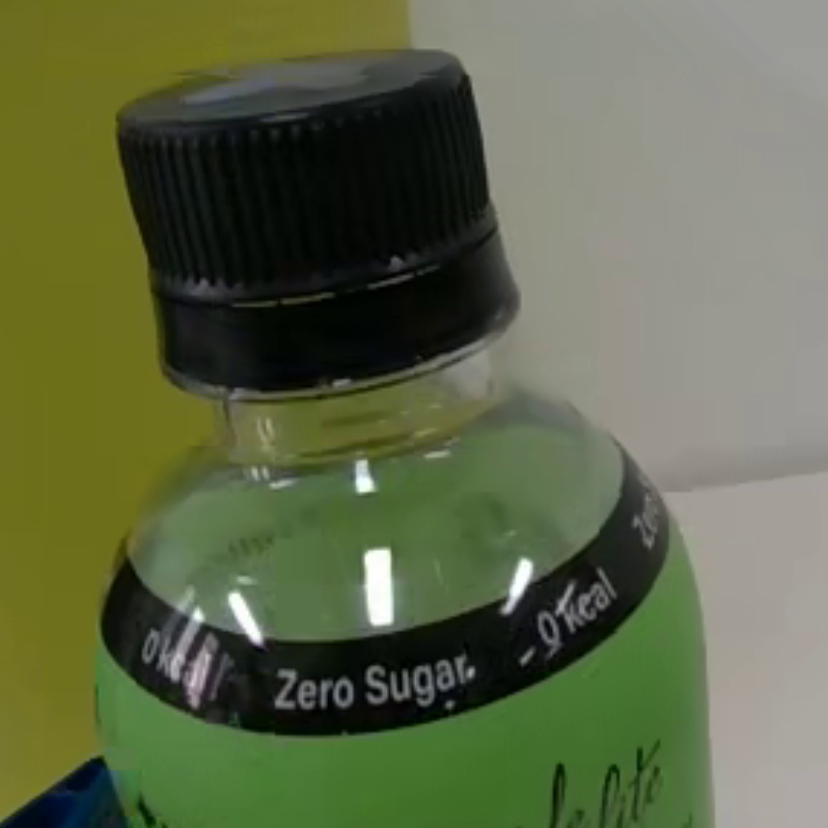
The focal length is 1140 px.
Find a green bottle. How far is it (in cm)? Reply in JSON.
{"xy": [453, 823], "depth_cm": 9.2}
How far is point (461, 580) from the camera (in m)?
0.093
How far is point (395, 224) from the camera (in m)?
0.088
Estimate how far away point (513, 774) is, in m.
0.092
